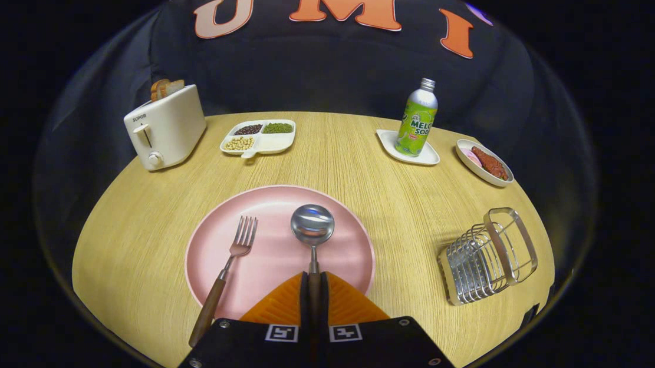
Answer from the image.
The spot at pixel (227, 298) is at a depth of 14 centimeters.
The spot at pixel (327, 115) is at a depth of 54 centimeters.
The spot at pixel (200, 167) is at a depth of 32 centimeters.
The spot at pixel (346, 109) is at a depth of 62 centimeters.
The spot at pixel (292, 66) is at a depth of 51 centimeters.
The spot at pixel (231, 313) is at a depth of 13 centimeters.
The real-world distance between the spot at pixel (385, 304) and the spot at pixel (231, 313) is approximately 16 centimeters.
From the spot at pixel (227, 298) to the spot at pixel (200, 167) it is 29 centimeters.
